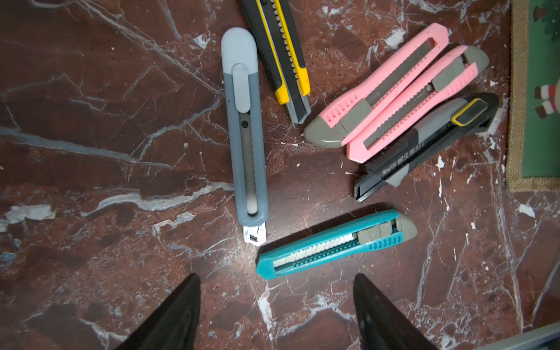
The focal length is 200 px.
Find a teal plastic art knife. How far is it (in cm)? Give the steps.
Location: (382, 230)
Edges: (257, 264), (412, 222)
Size in the image = √((412 - 257)² + (264 - 222)²) = 161 px
Real size ≈ 15.2 cm
Depth = focal length × real size / size in the image = 200 × 15.2 / 161 = 18.9 cm
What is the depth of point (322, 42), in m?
0.173
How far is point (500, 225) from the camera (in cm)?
22.3
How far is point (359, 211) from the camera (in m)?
0.195
